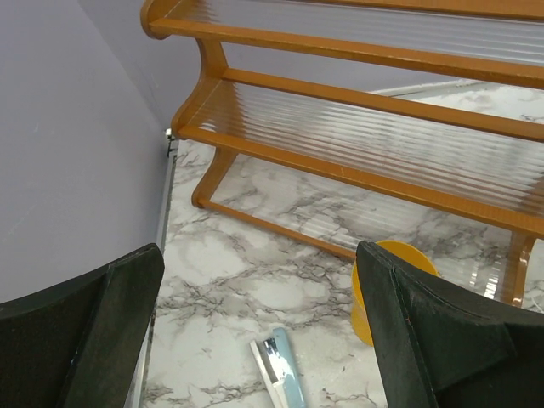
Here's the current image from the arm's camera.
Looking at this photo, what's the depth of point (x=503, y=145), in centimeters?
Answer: Point (x=503, y=145) sits about 55.4 cm away.
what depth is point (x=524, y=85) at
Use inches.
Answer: About 9.8 in from the camera.
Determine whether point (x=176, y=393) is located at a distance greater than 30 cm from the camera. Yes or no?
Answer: yes
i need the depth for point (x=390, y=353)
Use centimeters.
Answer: Point (x=390, y=353) sits about 10.9 cm away.
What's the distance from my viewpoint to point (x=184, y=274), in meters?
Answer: Its depth is about 0.537 m.
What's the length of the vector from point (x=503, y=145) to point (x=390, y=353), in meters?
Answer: Roughly 0.585 m.
